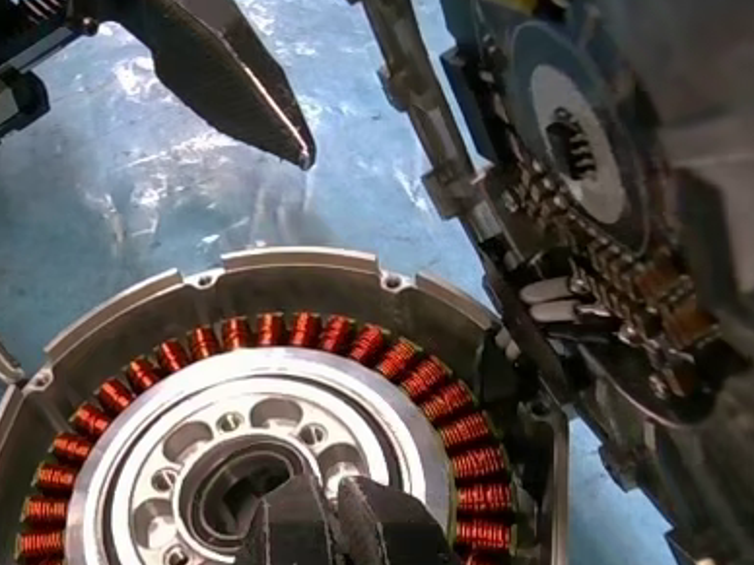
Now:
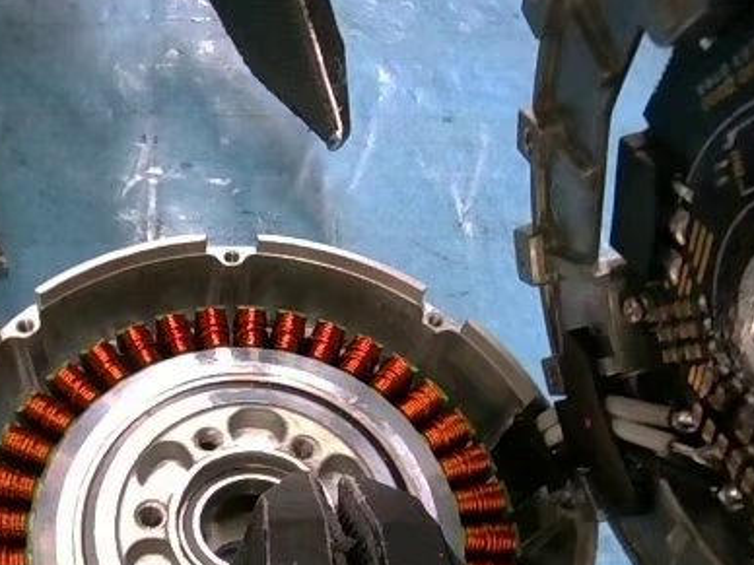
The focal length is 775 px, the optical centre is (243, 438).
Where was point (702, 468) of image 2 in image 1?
[606, 320]
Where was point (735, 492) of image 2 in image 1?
[628, 328]
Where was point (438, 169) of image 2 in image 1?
[379, 164]
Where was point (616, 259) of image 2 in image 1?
[487, 164]
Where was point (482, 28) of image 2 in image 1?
hidden
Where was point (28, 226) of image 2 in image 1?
[36, 343]
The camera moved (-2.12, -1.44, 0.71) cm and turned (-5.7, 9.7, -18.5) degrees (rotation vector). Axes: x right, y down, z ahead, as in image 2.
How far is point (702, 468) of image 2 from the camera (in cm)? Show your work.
Match in image 1: (606, 320)
Lens distortion: small
Corrected for the turn = (606, 320) rotated by (5.7, -9.7, 18.5) degrees = (491, 347)
Disparity in x = 491 - 702 = -211 px
Pixels from centre = 491 - 243 = 248 px
Depth = (focal length × move right - pixels from centre × move ahead) / disparity = (775 × (-2.12) - 248 × 0.71) / (-211) = (-1643 - 176.08) / (-211) = -1819.08 / (-211) = 8.6 cm
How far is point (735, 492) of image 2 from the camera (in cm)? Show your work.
Match in image 1: (628, 328)
Lens distortion: small
Corrected for the turn = (628, 328) rotated by (5.7, -9.7, 18.5) degrees = (506, 361)
Disparity in x = 506 - 735 = -229 px
Pixels from centre = 506 - 243 = 263 px
Depth = (focal length × move right - pixels from centre × move ahead) / disparity = (775 × (-2.12) - 263 × 0.71) / (-229) = (-1643 - 186.73) / (-229) = -1829.73 / (-229) = 8.0 cm
